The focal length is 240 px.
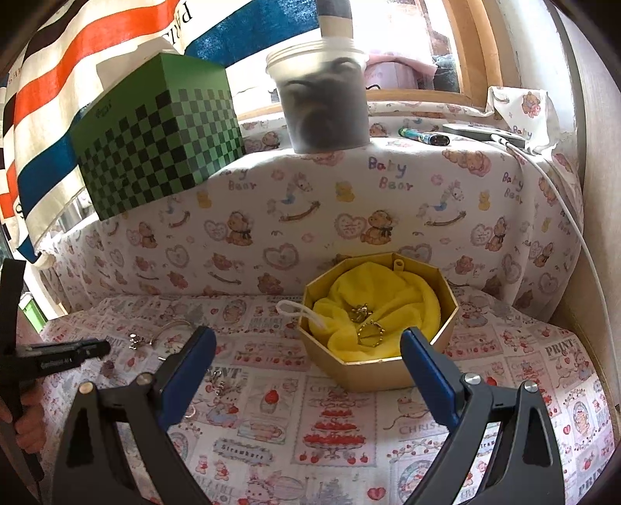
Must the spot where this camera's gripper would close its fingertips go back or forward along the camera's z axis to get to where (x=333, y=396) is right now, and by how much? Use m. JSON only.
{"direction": "forward", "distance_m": 0.024}

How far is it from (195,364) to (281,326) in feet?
0.464

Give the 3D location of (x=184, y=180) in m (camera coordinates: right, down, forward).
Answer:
(-0.108, -0.070, 0.177)

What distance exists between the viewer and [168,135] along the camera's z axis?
152 millimetres

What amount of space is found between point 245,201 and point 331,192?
7.8 cm

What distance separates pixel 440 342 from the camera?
13.7 centimetres

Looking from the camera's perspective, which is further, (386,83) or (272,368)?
(386,83)

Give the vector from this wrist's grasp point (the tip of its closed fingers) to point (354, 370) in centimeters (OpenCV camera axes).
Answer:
(2.7, 3.0, 0.5)

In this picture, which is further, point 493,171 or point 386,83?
point 386,83

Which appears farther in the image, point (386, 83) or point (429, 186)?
point (386, 83)

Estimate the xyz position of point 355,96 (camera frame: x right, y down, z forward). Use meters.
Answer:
(0.040, -0.142, 0.165)

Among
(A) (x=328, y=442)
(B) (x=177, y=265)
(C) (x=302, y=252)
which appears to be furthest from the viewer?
(B) (x=177, y=265)

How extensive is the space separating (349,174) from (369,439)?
193 mm

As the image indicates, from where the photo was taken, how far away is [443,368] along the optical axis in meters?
0.072

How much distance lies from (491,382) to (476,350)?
0.035 metres

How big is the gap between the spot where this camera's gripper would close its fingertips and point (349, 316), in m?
0.078

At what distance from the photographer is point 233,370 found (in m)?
0.185

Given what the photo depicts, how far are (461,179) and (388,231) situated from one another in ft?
0.272

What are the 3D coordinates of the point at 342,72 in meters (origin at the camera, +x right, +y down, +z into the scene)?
(0.027, -0.156, 0.149)

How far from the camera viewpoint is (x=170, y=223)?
22.9cm

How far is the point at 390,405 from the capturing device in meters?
0.136

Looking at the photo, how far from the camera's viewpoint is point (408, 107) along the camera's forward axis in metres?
0.226

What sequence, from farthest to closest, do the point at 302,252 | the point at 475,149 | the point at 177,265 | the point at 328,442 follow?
the point at 177,265, the point at 302,252, the point at 475,149, the point at 328,442

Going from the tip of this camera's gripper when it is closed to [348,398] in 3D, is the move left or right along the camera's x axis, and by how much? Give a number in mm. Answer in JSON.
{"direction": "right", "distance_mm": 27}

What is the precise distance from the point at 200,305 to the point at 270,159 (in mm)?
190

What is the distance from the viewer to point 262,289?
26.6cm

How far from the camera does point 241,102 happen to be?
0.862ft
